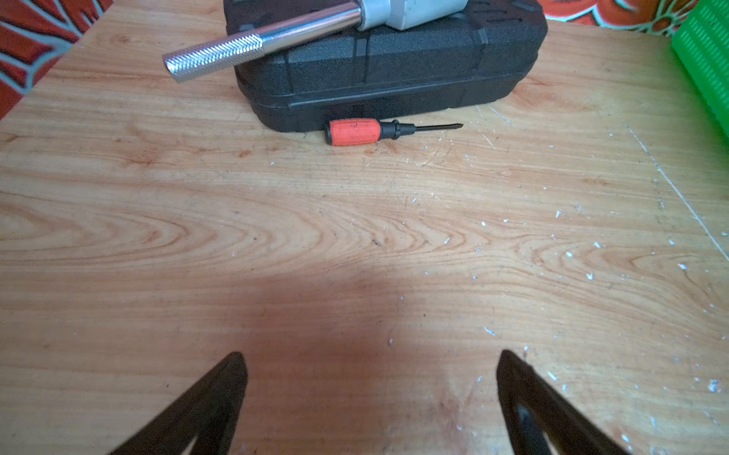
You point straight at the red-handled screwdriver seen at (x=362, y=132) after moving 0.3 centimeters left and 5.5 centimeters up.
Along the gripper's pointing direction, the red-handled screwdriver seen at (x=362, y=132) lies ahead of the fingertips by 14.5 centimeters.
